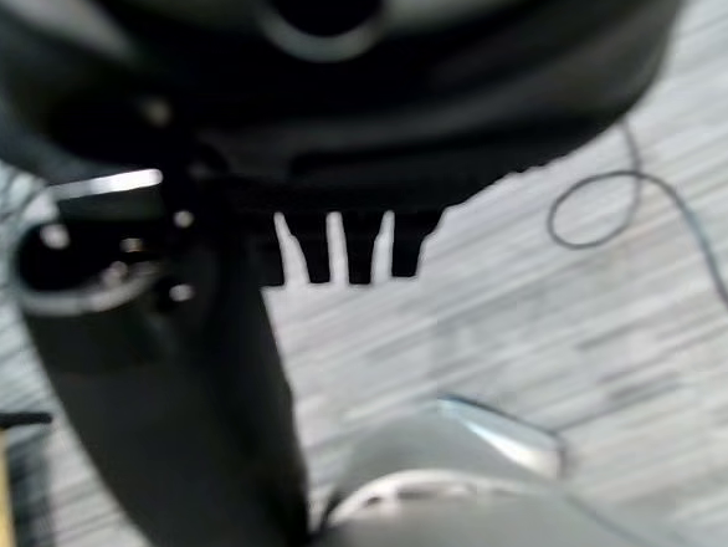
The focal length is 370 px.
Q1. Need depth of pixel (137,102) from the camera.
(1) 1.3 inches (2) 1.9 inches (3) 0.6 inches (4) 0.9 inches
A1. (2) 1.9 inches

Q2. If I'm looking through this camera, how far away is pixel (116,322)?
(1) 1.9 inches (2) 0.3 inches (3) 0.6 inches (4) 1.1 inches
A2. (1) 1.9 inches

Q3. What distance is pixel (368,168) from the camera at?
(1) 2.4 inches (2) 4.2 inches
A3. (1) 2.4 inches

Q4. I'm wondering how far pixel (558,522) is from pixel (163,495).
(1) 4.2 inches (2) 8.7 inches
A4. (1) 4.2 inches

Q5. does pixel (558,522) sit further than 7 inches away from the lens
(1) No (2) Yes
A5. (1) No

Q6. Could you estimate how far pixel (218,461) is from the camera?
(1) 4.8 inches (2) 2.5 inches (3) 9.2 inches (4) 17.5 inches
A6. (2) 2.5 inches

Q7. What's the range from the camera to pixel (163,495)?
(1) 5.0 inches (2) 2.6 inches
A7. (2) 2.6 inches

